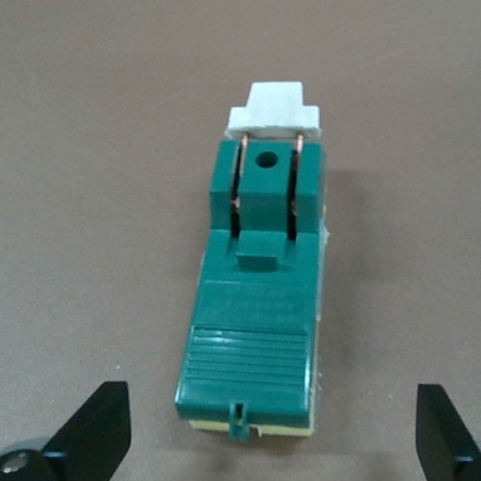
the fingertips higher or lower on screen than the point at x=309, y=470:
higher
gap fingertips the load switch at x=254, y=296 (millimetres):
39
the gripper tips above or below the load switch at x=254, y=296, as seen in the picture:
below
